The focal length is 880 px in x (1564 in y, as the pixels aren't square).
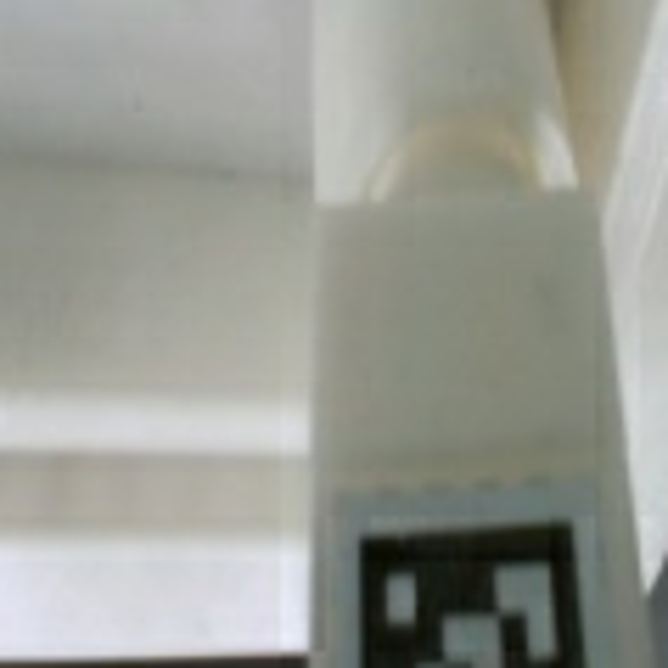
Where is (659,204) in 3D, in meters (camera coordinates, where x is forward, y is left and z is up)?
(0.109, -0.041, 0.009)

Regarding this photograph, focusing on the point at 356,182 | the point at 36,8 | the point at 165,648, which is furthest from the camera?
the point at 165,648

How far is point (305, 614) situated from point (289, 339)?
0.091 feet

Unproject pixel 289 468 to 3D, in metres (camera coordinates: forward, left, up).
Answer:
(0.138, 0.007, -0.012)

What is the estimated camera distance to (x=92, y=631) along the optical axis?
5.78 inches

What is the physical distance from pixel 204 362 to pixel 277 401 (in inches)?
0.44

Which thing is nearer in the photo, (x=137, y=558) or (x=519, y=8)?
(x=519, y=8)

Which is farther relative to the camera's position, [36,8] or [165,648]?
[165,648]

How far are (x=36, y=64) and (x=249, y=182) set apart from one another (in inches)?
1.23

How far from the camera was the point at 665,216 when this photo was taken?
0.11m

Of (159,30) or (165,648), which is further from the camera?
(165,648)

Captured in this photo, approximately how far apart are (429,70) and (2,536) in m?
0.07

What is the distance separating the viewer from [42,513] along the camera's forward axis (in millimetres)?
136

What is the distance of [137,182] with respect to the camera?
139 mm

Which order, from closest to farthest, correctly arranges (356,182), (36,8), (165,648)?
(356,182), (36,8), (165,648)

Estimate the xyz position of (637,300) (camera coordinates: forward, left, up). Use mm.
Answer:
(117, -41, 3)

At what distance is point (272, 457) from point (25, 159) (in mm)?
44

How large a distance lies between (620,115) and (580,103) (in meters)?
0.01

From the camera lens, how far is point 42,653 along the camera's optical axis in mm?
149

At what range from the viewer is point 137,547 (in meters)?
0.14

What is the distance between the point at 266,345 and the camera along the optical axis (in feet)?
0.44

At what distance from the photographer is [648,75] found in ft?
0.33

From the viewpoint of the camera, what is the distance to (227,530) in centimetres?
13.7
